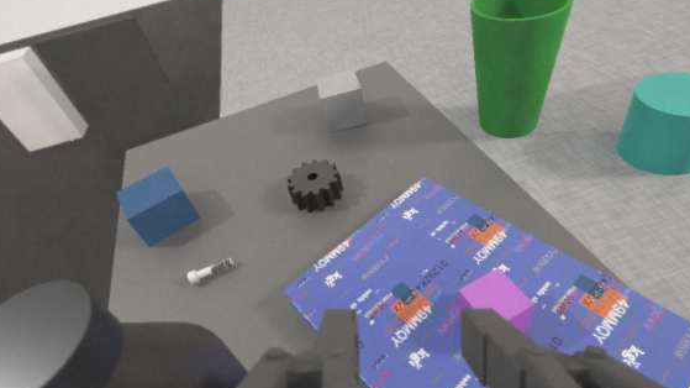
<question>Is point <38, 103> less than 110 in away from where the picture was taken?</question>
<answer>yep</answer>
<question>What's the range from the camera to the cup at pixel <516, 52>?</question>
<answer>Close to 28.0 cm.</answer>
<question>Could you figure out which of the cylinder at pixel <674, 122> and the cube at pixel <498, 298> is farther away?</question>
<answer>My answer is the cylinder.</answer>
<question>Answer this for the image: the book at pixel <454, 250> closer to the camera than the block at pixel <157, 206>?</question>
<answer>yep</answer>
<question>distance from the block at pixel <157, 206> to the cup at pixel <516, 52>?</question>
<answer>About 28.4 cm apart.</answer>
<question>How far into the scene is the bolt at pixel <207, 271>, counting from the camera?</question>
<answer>Approximately 28.8 cm.</answer>
